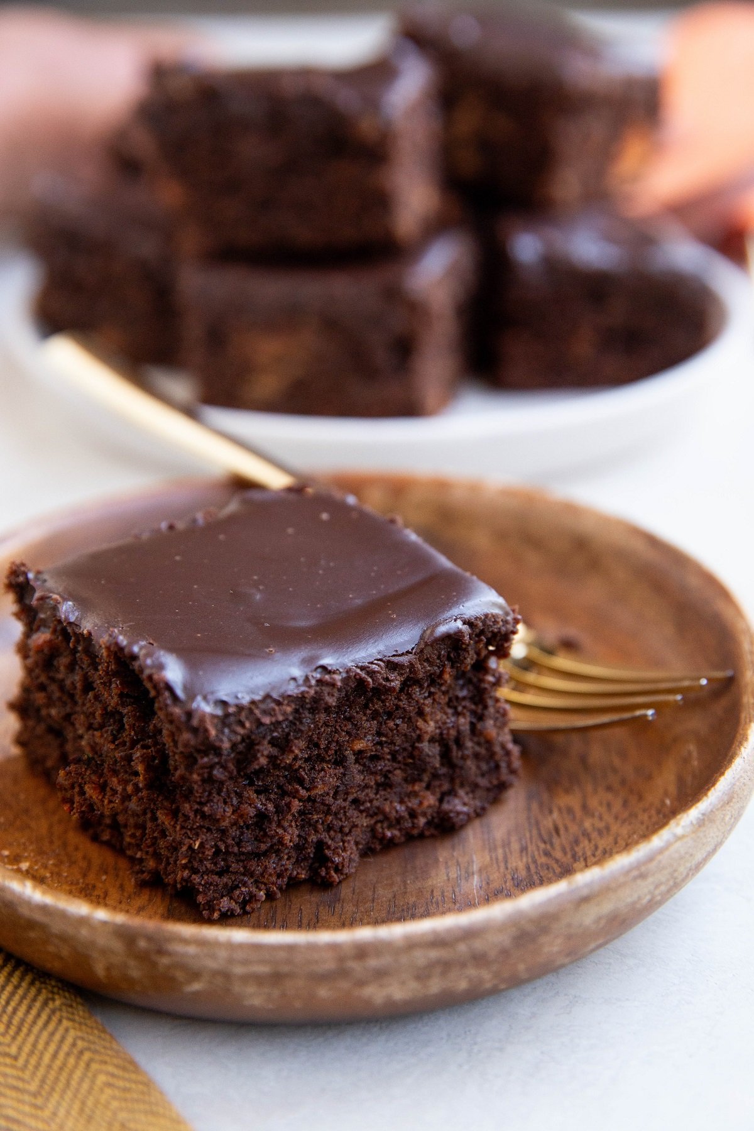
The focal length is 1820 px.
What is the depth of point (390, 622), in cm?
28.7
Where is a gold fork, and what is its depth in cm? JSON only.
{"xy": [528, 661], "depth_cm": 33.1}
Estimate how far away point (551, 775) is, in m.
0.309
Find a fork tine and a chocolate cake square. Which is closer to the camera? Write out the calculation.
Fork tine: at (611, 671), depth ≈ 32.3 cm
Chocolate cake square: at (262, 692), depth ≈ 27.2 cm
Comparison: 27.2 < 32.3
Answer: chocolate cake square
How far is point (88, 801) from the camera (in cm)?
29.5
